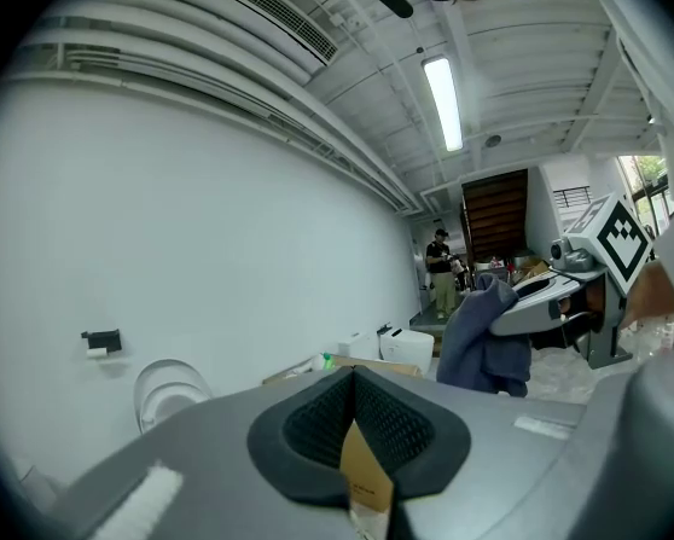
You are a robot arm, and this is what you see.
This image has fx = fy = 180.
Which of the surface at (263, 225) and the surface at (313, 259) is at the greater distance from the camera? The surface at (313, 259).
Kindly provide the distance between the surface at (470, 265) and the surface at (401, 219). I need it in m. About 2.02 metres.
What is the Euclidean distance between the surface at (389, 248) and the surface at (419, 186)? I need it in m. About 1.35 metres.
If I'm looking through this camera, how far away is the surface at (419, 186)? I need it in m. About 2.96 metres.
